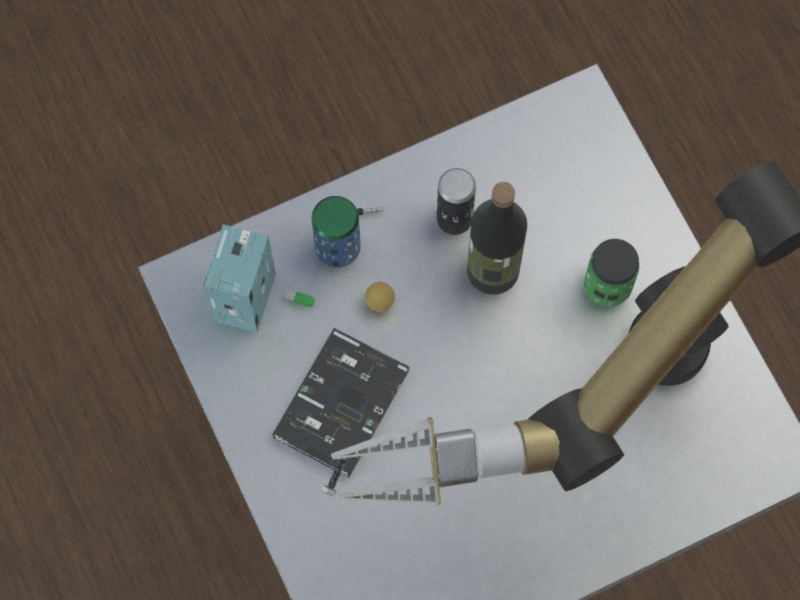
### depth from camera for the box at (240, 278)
~257 cm

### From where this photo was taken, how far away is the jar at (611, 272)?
~263 cm

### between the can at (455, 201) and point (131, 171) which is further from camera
point (131, 171)

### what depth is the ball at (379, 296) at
~269 cm

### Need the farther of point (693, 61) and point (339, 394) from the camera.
point (693, 61)

